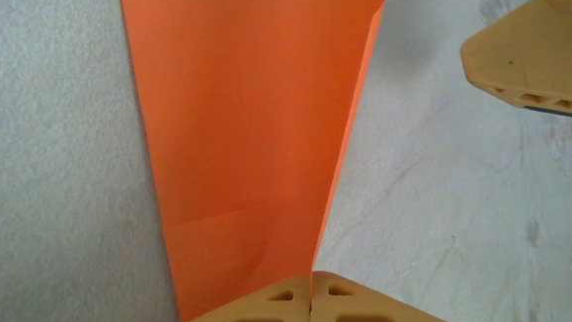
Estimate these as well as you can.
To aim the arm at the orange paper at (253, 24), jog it 1.9 cm to the left and 5.3 cm up.
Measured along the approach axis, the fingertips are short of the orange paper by 6.9 cm.
